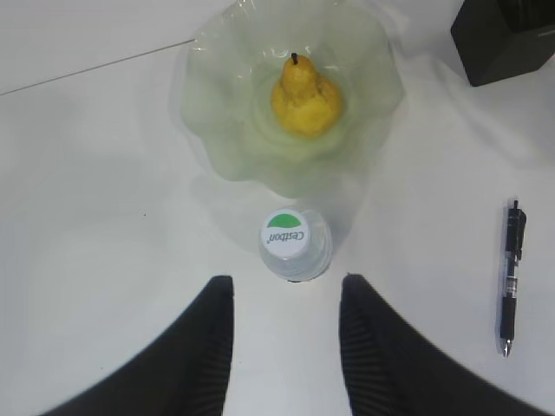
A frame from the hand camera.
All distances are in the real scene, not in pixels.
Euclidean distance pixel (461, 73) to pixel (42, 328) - 20.6 in.
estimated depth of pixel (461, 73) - 18.2 in.
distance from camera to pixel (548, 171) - 16.9 in.
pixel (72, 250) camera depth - 18.6 in.
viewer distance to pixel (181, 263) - 17.9 in.
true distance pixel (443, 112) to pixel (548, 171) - 4.6 in.
